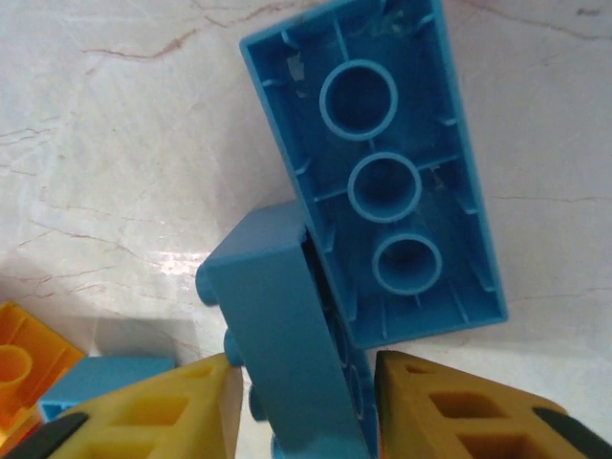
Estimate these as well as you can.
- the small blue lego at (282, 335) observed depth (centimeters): 7.1
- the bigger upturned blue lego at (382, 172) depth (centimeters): 8.0
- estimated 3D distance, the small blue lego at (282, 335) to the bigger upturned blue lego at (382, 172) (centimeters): 3.9
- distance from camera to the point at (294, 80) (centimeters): 7.9
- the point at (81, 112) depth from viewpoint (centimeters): 9.5
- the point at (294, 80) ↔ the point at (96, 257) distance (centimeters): 7.8
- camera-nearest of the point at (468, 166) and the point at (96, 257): point at (468, 166)
